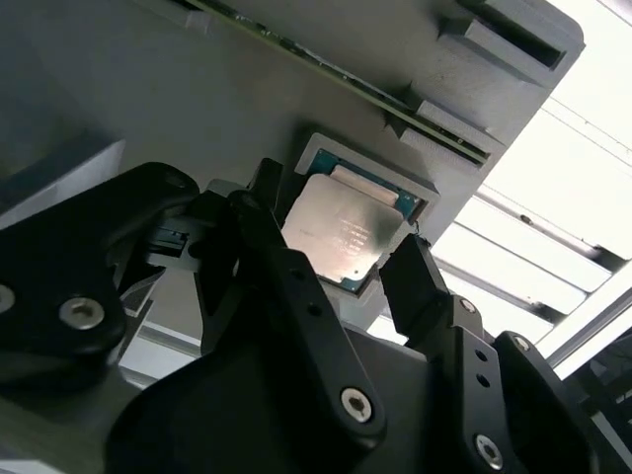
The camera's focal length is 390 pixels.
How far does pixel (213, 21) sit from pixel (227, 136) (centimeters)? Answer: 4.1cm
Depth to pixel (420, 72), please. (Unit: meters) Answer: 0.143m
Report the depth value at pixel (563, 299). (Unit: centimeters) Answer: 20.4cm
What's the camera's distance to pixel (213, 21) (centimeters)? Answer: 13.6cm
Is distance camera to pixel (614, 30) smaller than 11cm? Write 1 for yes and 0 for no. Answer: 0
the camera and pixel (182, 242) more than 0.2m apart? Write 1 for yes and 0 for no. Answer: 0
